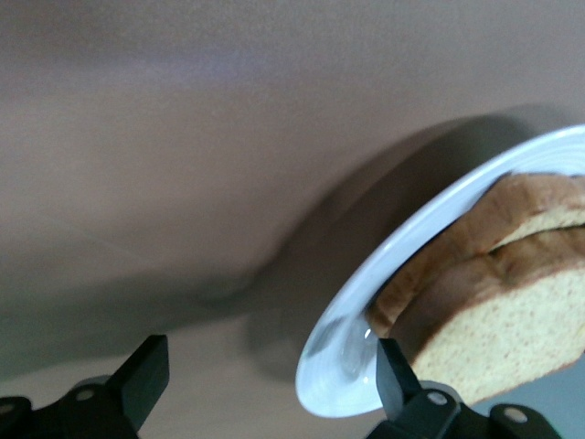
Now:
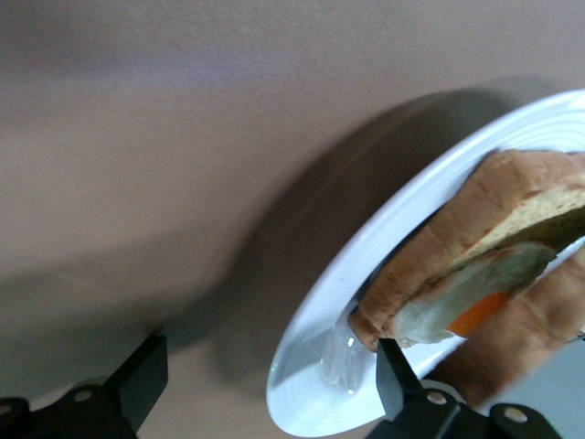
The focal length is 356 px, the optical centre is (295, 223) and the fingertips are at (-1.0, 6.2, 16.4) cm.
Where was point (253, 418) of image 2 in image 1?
[277, 401]
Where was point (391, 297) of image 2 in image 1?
[407, 294]
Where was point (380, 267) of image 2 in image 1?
[401, 267]
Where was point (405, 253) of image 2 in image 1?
[423, 257]
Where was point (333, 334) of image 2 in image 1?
[352, 326]
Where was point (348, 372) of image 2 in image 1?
[364, 362]
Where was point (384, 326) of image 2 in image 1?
[398, 319]
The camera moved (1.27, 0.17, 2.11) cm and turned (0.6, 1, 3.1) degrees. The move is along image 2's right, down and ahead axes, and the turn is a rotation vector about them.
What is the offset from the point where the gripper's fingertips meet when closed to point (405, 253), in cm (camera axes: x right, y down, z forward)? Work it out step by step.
Match in image 1: (423, 257)
Lens distortion: small
With the camera's turn undone = (423, 257) rotated by (-0.6, -1, -3.1) degrees = (418, 254)
Disparity in x = 418 - 405 = 13 px
Pixels from centre = 418 - 295 = 123 px
Depth = (focal length * move right - pixels from centre * move ahead) / disparity = (356 * 1.27 - 123 * 2.11) / 13 = (452.12 - 259.53) / 13 = 192.59 / 13 = 14.8 cm
Right of the camera = (x - centre x) * depth / focal length = (405 - 295) * 14.8 / 356 = 4.6 cm
Down from the camera = (y - centre y) * depth / focal length = (253 - 223) * 14.8 / 356 = 1.2 cm
Offset = (right, down, depth) - fingertips = (4.6, 1.2, 14.8) - (-1.0, 6.2, 16.4) = (5.6, -5.0, -1.6) cm
Between the fingers? no
